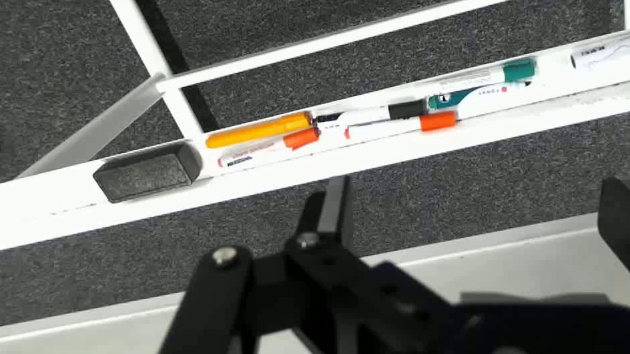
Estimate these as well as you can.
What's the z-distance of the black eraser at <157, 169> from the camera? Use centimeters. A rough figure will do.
58 cm

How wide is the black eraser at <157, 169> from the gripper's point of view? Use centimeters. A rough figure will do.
6 cm

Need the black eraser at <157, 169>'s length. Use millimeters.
134 mm

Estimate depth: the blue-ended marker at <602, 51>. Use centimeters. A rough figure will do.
58 cm

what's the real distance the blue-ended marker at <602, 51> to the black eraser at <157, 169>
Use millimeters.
583 mm

